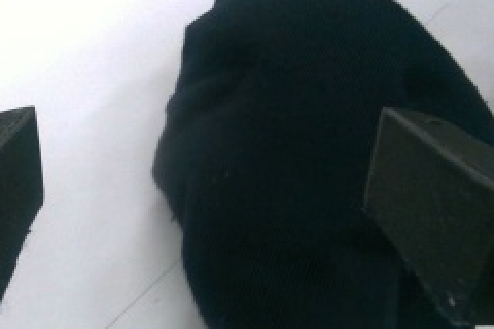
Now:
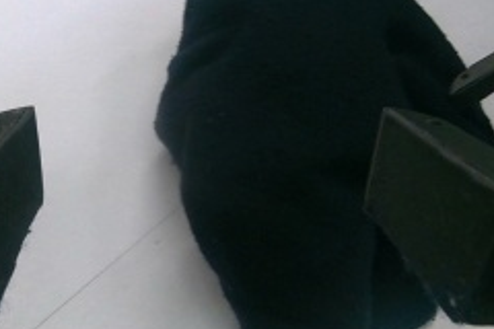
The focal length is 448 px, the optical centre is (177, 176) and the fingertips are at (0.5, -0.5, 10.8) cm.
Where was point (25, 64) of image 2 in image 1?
[14, 96]
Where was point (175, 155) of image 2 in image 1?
[175, 209]
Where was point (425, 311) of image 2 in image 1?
out of view
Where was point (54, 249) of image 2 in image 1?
[46, 311]
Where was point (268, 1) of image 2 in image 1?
[276, 44]
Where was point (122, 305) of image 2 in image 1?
out of view
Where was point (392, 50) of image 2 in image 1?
[411, 95]
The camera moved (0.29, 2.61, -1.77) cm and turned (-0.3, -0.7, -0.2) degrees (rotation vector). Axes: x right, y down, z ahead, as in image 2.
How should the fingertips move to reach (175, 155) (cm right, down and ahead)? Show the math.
Match in image 1: (175, 209)
Lens distortion: small
With the camera's turn undone = (175, 209) rotated by (0.3, 0.7, 0.2) degrees = (180, 207)
Shift in y = 207 - 155 = 52 px
Pixels from centre = 207 - 176 = 31 px
Depth = (focal length · move down - pixels from centre · move ahead) / shift = (448 · 2.61 - 31 · (-1.77)) / 52 = (1169.28 - (-54.87)) / 52 = 1224.15 / 52 = 23.5 cm
Right of the camera = (x - centre x) · depth / focal length = (175 - 177) · 23.5 / 448 = -0.1 cm
Down from the camera = (y - centre y) · depth / focal length = (155 - 176) · 23.5 / 448 = -1.1 cm
Offset = (right, down, depth) - fingertips = (-0.1, -1.1, 23.5) - (0.5, -0.5, 10.8) = (-0.6, -0.6, 12.7) cm
Is that point where the fingertips would close? no
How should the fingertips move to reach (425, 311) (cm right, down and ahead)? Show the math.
Match in image 1: out of view, so can't triangulate
Estimated depth ≈ 21.6 cm
Right of the camera ≈ 12.1 cm
Down from the camera ≈ 6.6 cm
Offset = (right, down, depth) - fingertips = (12.1, 6.6, 21.6) - (0.5, -0.5, 10.8) = (11.6, 7.1, 10.8) cm
Is that point where the fingertips would close? no
